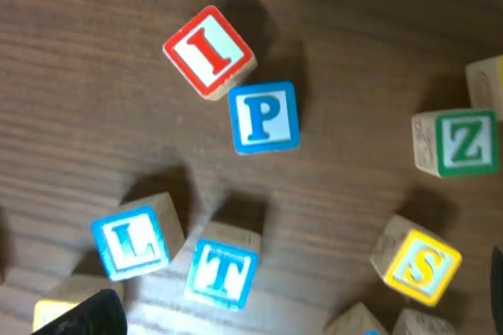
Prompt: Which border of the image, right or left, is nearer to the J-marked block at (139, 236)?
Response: left

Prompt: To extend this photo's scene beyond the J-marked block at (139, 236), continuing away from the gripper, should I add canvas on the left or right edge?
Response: left

